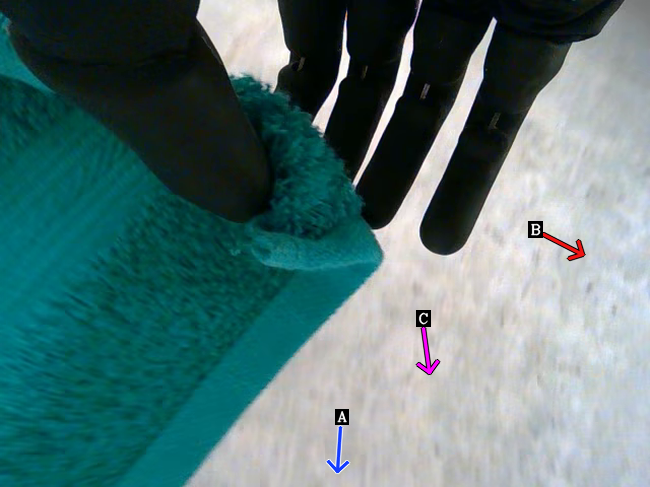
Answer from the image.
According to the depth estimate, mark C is 0.551 m from the camera.
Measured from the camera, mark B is 0.667 m away.
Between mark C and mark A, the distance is 0.175 m.
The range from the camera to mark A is 0.493 m.
